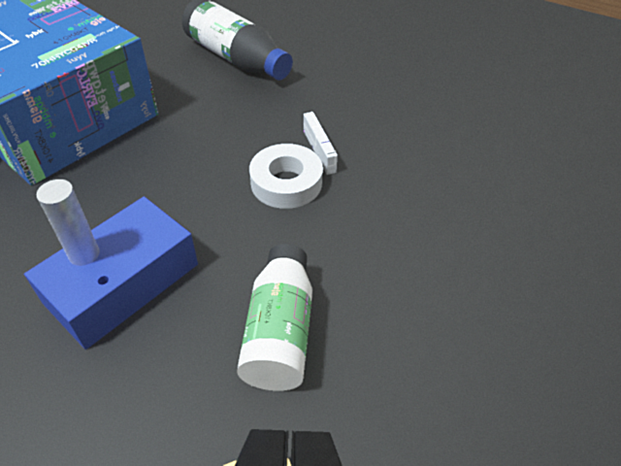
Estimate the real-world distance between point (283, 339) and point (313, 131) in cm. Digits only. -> 23.8
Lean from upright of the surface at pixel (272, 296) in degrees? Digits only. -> 78
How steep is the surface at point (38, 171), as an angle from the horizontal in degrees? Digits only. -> 90
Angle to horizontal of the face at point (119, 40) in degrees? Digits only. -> 1
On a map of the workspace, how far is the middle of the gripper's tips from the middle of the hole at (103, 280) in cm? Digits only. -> 22.8
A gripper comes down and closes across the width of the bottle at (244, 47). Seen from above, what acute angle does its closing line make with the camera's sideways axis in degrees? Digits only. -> 46
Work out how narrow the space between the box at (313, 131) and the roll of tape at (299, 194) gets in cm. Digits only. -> 0.6
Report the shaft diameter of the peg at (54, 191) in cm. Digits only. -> 2.2
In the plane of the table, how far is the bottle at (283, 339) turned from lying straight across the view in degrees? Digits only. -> 85
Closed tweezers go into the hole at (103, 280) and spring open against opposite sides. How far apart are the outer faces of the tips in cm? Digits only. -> 0.8
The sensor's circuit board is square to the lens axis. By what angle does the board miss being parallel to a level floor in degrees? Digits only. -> 41
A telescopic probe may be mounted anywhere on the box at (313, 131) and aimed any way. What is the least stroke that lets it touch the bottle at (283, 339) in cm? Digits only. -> 11.8
